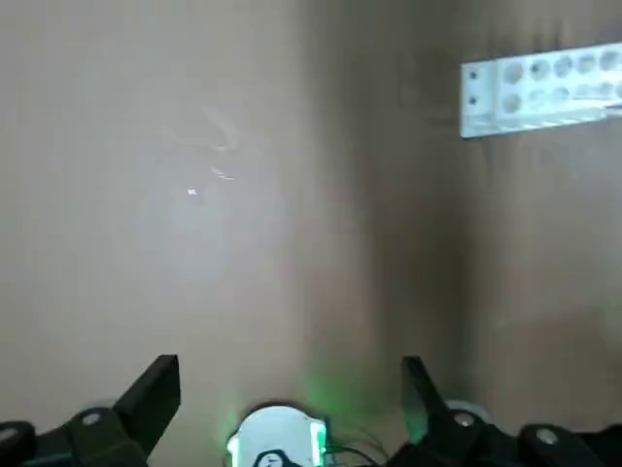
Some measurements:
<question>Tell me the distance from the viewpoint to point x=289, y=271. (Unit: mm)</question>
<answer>~609 mm</answer>
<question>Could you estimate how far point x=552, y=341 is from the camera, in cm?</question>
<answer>~71.6 cm</answer>
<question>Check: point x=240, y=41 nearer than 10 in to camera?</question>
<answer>Nope</answer>
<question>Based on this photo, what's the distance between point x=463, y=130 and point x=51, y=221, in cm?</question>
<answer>~61.2 cm</answer>
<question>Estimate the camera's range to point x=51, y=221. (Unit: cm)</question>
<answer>~54.2 cm</answer>
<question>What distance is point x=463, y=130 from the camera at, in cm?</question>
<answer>~55.0 cm</answer>
